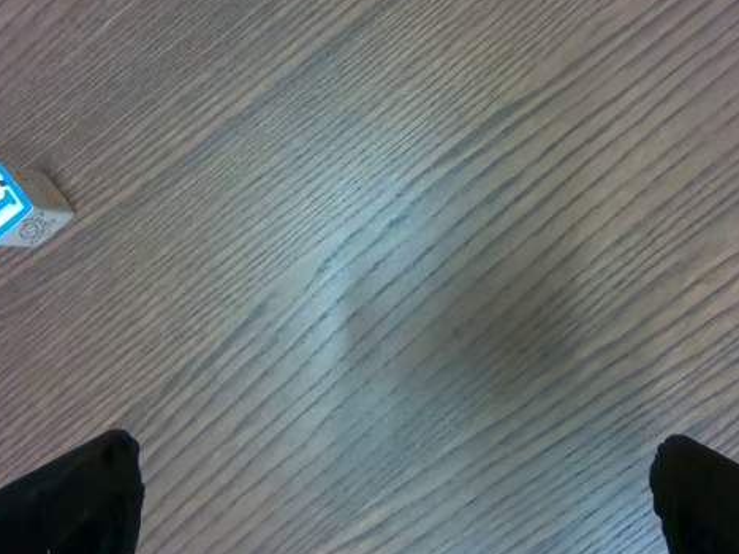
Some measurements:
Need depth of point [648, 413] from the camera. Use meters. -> 0.253 meters.
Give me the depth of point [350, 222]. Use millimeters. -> 271 millimeters.
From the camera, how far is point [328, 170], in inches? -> 10.7 inches.
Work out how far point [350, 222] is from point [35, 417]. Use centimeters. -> 20.6 centimeters.
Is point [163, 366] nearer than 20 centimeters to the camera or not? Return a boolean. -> False
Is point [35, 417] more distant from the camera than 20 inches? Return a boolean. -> False
